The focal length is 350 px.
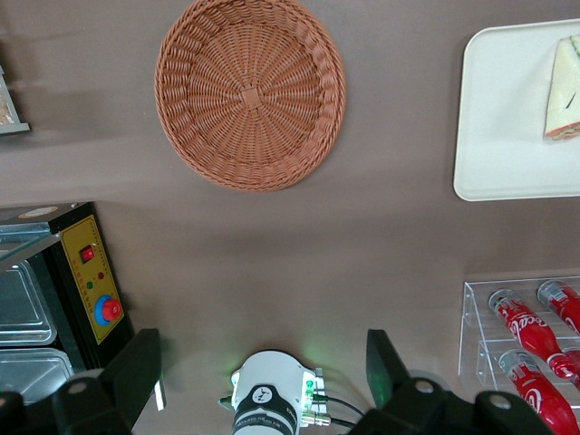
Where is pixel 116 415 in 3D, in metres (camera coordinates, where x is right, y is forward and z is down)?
(-0.044, 0.087, 0.048)

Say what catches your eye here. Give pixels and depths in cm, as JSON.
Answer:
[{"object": "tray", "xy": [507, 117], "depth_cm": 55.5}]

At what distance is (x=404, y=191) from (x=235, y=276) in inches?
14.12

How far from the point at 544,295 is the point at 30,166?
975mm

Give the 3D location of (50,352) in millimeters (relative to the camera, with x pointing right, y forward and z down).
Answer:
(-450, 649, 241)

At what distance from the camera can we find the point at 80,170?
25.43 inches

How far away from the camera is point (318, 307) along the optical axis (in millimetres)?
705

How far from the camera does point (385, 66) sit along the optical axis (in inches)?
21.53

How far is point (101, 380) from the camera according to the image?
113 millimetres

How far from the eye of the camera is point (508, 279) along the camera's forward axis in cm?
65.0

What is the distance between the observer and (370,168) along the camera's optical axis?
602 millimetres

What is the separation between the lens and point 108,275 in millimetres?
690

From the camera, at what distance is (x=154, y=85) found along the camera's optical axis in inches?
23.00

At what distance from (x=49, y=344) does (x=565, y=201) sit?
949 mm

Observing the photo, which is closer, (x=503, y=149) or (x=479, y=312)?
(x=503, y=149)

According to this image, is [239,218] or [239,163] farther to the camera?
[239,218]

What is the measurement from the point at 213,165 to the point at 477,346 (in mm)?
622
